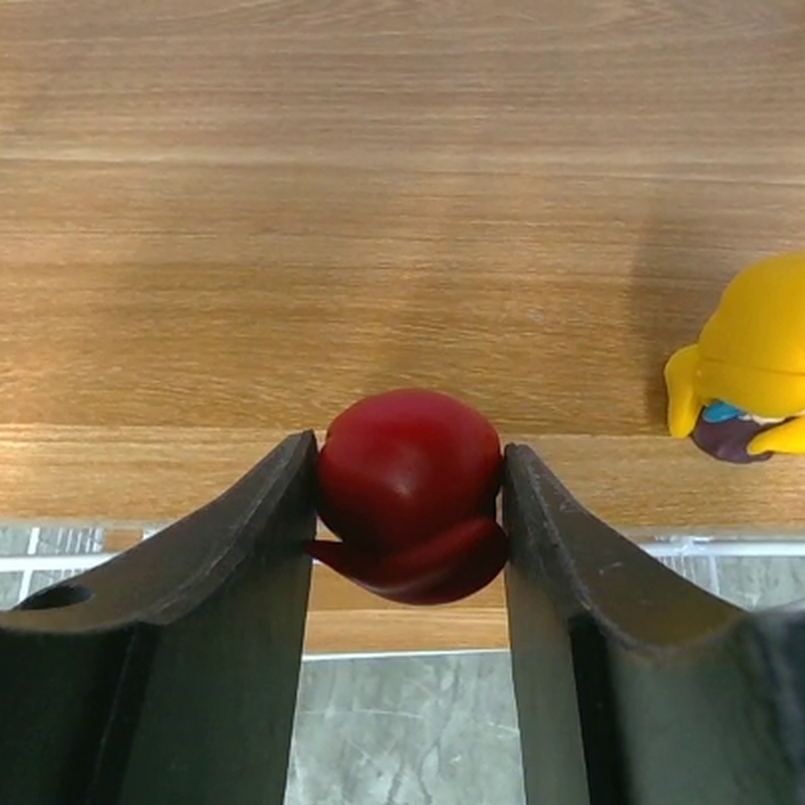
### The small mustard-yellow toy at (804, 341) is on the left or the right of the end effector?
right

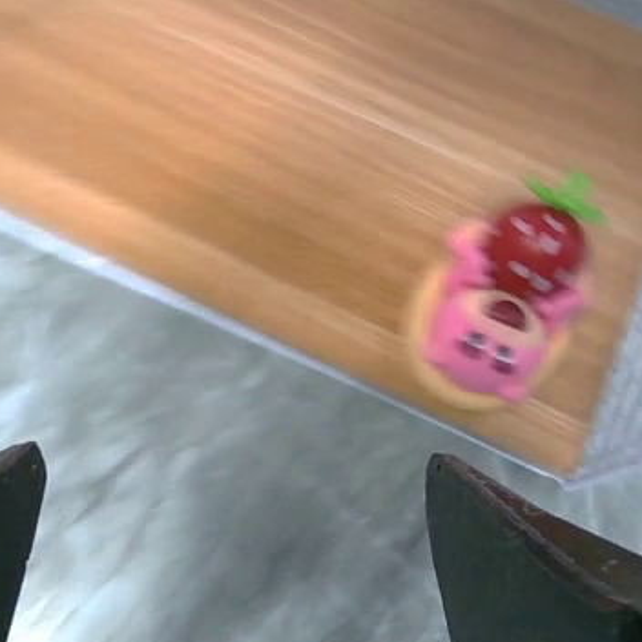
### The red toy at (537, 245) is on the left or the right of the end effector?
right

